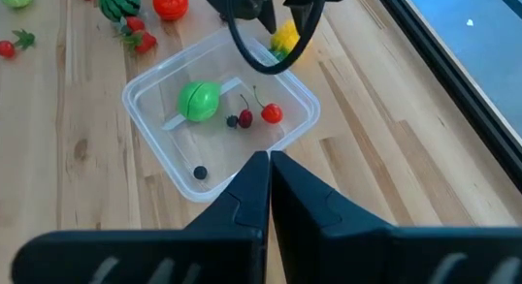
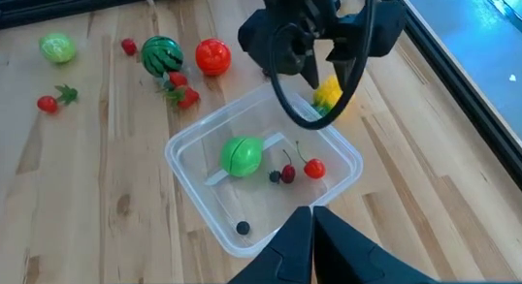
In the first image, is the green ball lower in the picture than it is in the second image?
no
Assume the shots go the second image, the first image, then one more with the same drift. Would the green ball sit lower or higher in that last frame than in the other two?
higher
